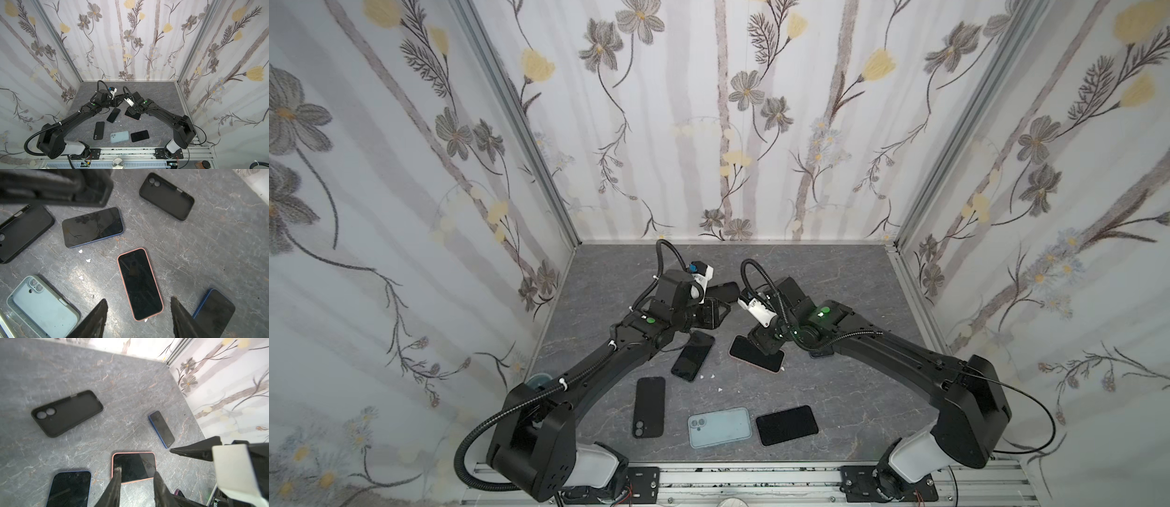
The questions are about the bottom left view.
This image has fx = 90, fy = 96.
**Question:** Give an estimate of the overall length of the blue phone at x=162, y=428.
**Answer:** approximately 14.5cm

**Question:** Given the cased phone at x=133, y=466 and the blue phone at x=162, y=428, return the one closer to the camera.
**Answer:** the cased phone

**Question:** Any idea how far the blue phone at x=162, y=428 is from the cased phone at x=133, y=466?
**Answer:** approximately 19.1cm

